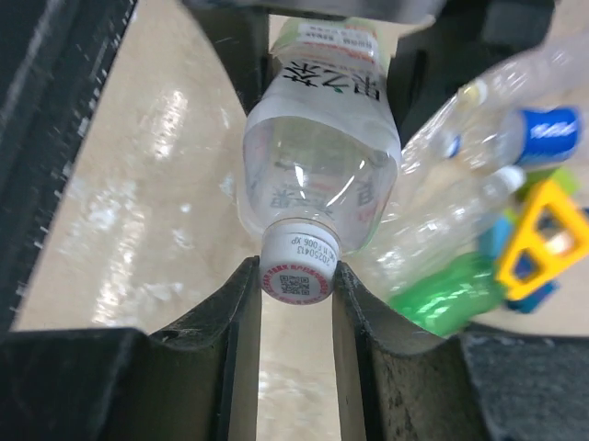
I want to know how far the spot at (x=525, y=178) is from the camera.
41.8 cm
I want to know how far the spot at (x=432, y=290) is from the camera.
35.4 cm
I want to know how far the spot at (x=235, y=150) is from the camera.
37.2 cm
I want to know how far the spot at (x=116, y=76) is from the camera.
35.2 cm
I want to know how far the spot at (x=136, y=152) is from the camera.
34.9 cm
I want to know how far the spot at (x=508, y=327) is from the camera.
42.3 cm
